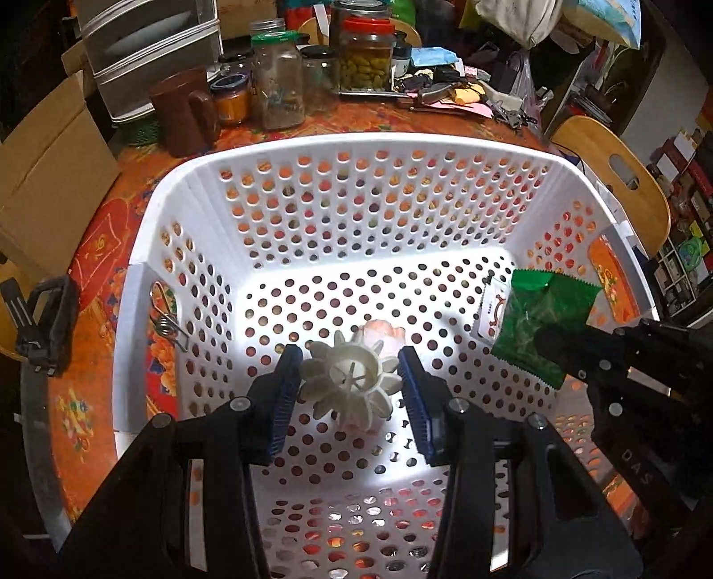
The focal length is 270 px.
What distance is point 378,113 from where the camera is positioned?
1.246 feet

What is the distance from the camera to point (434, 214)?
0.20 meters

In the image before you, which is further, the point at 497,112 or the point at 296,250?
the point at 497,112

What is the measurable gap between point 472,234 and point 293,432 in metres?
0.22

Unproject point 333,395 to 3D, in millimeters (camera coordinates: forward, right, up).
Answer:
(94, -6, -42)

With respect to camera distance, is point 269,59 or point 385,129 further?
point 385,129

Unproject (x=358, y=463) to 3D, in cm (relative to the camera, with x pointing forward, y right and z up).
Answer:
(16.2, 0.7, -12.8)

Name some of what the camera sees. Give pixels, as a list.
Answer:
- basket (579, 187)

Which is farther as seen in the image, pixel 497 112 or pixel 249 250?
pixel 497 112

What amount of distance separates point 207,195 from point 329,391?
12.8 centimetres

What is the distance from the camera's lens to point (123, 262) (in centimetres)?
23.2

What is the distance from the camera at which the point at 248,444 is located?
6.4 centimetres

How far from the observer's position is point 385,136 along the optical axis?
143 millimetres

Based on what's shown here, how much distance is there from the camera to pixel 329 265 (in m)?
0.23

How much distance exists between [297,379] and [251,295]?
0.418ft

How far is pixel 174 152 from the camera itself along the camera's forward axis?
1.003ft

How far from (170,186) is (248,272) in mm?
108

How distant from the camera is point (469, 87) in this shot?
39.0 cm
